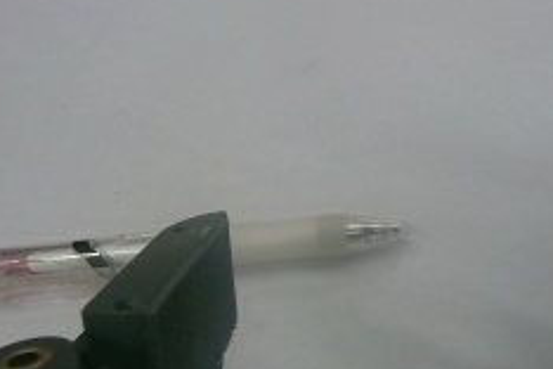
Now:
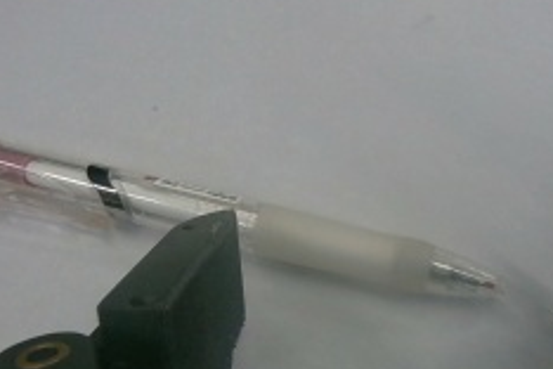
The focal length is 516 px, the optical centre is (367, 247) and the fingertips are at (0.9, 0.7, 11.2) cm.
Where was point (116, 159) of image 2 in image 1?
[93, 234]
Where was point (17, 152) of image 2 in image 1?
[16, 251]
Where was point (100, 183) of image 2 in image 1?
[85, 251]
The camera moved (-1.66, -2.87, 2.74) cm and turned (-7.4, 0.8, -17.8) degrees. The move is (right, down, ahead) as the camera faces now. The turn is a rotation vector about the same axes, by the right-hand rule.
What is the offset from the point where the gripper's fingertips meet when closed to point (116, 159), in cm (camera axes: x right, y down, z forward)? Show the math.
Match in image 1: (93, 234)
Lens distortion: small
Without the rotation = (93, 234) rotated by (7.4, -0.8, 17.8) degrees = (106, 80)
Disparity in y = 80 - 159 = -79 px
Pixels from centre = 80 - 247 = -167 px
Depth = (focal length · move down - pixels from centre · move ahead) / disparity = (516 · (-2.87) - (-167) · 2.74) / (-79) = (-1480.92 - (-457.58)) / (-79) = -1023.34 / (-79) = 13.0 cm
Right of the camera = (x - centre x) · depth / focal length = (116 - 367) · 13.0 / 516 = -6.3 cm
Down from the camera = (y - centre y) · depth / focal length = (159 - 247) · 13.0 / 516 = -2.2 cm
From the fingertips = (right, down, depth) - fingertips = (-6.3, -2.2, 13.0) - (0.9, 0.7, 11.2) = (-7.2, -2.9, 1.8) cm
If I closed now, would that point be between the fingertips? no
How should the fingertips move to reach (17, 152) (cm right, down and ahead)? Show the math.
Match in image 1: (16, 251)
Lens distortion: small
Without the rotation = (16, 251) rotated by (7.4, -0.8, 17.8) degrees = (24, 72)
Disparity in y = 72 - 152 = -80 px
Pixels from centre = 72 - 247 = -175 px
Depth = (focal length · move down - pixels from centre · move ahead) / disparity = (516 · (-2.87) - (-175) · 2.74) / (-80) = (-1480.92 - (-479.5)) / (-80) = -1001.42 / (-80) = 12.5 cm
Right of the camera = (x - centre x) · depth / focal length = (17 - 367) · 12.5 / 516 = -8.5 cm
Down from the camera = (y - centre y) · depth / focal length = (152 - 247) · 12.5 / 516 = -2.3 cm
From the fingertips = (right, down, depth) - fingertips = (-8.5, -2.3, 12.5) - (0.9, 0.7, 11.2) = (-9.4, -3.0, 1.3) cm
If I closed now, would that point be between the fingertips? no
